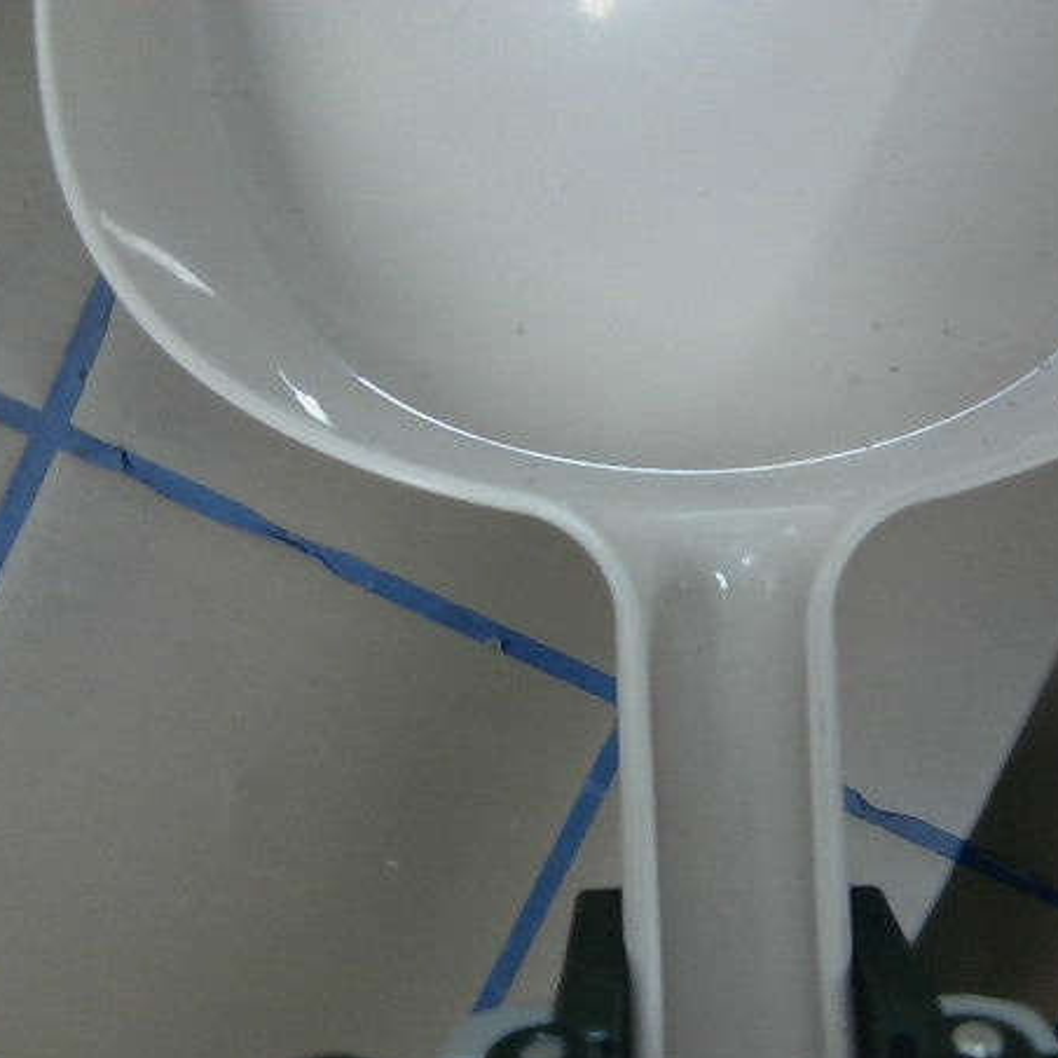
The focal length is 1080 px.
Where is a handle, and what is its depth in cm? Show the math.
Position in the image: (731, 806)
Endpoints: (623, 823), (841, 815)
Span in pixels = √((841 - 623)² + (823 - 815)²) = 218 px
Real span ≈ 2.9 cm
Depth = focal length × real span / span in pixels = 1080 × 2.9 / 218 = 14.4 cm
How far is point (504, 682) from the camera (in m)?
0.42
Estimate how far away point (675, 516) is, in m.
0.15
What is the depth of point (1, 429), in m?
0.39
